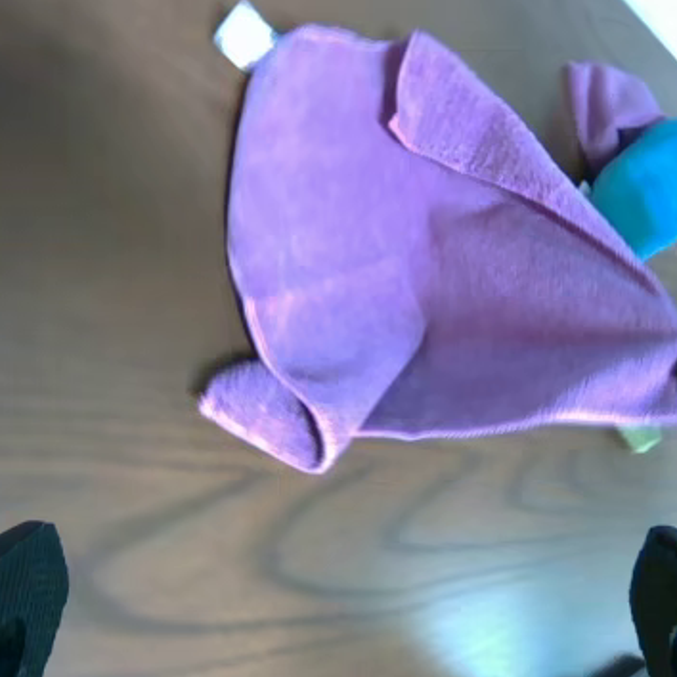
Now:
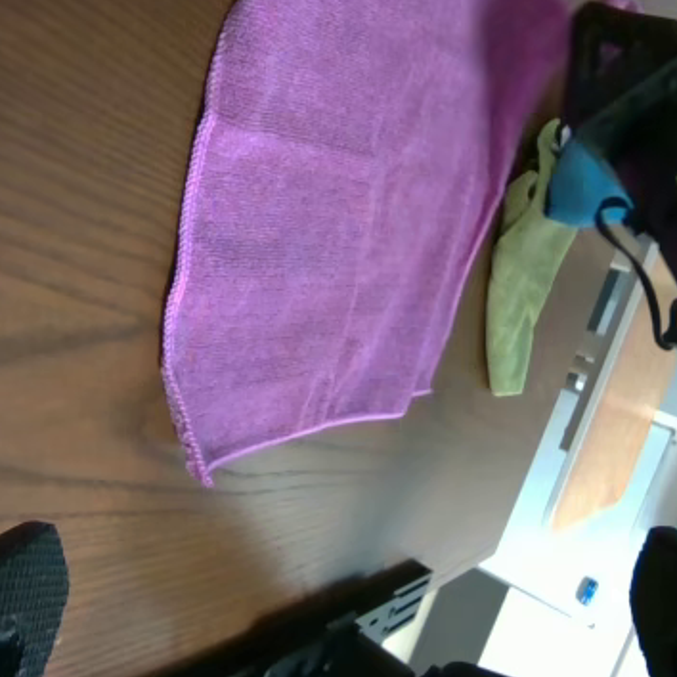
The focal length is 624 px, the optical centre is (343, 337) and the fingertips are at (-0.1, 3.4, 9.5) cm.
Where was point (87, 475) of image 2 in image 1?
[243, 618]
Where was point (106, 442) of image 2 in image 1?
[250, 585]
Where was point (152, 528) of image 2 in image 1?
[319, 660]
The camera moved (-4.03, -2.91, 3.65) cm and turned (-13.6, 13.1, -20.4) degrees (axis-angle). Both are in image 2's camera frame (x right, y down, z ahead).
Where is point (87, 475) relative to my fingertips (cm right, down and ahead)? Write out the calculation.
Same point in image 1: (243, 618)
Lens distortion: small
Without the rotation = (243, 618) rotated by (13.6, -13.1, 20.4) degrees = (34, 395)
Parallax in y = 395 - 475 = -80 px
Pixels from centre = 395 - 337 = 58 px
Depth = (focal length · move down - pixels from centre · move ahead) / parallax = (624 · (-2.91) - 58 · 3.65) / (-80) = (-1815.84 - 211.7) / (-80) = -2027.54 / (-80) = 25.3 cm
Right of the camera = (x - centre x) · depth / focal length = (87 - 343) · 25.3 / 624 = -10.4 cm
Down from the camera = (y - centre y) · depth / focal length = (475 - 337) · 25.3 / 624 = 5.6 cm
From the fingertips = (right, down, depth) - fingertips = (-10.4, 5.6, 25.3) - (-0.1, 3.4, 9.5) = (-10.3, 2.2, 15.8) cm
Between the fingers? no
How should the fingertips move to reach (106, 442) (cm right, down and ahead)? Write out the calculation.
Same point in image 1: (250, 585)
Lens distortion: small
Without the rotation = (250, 585) rotated by (13.6, -13.1, 20.4) degrees = (50, 367)
Parallax in y = 367 - 442 = -75 px
Pixels from centre = 367 - 337 = 30 px
Depth = (focal length · move down - pixels from centre · move ahead) / parallax = (624 · (-2.91) - 30 · 3.65) / (-75) = (-1815.84 - 109.5) / (-75) = -1925.34 / (-75) = 25.7 cm
Right of the camera = (x - centre x) · depth / focal length = (106 - 343) · 25.7 / 624 = -9.8 cm
Down from the camera = (y - centre y) · depth / focal length = (442 - 337) · 25.7 / 624 = 4.3 cm
From the fingertips = (right, down, depth) - fingertips = (-9.8, 4.3, 25.7) - (-0.1, 3.4, 9.5) = (-9.7, 0.9, 16.2) cm
Between the fingers? no
